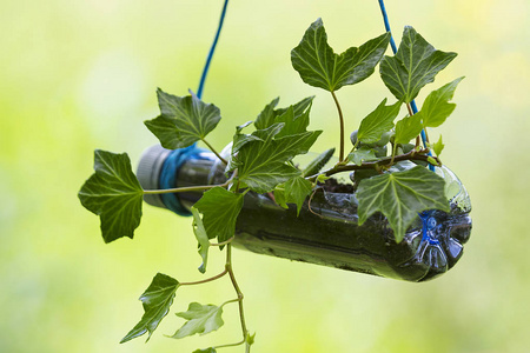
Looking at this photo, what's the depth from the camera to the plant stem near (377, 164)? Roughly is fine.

Its depth is about 24 inches.

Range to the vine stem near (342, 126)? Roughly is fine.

Close to 24 inches.

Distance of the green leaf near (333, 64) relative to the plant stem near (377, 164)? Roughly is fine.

That's roughly 3 inches.

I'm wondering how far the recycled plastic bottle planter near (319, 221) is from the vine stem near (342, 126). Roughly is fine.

Looks like 3 inches.

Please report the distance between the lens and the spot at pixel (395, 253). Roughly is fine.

25 inches, roughly.

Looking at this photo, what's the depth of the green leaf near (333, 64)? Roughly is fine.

About 24 inches from the camera.

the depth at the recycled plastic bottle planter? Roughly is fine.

Approximately 27 inches.

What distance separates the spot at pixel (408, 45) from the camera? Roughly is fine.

24 inches.

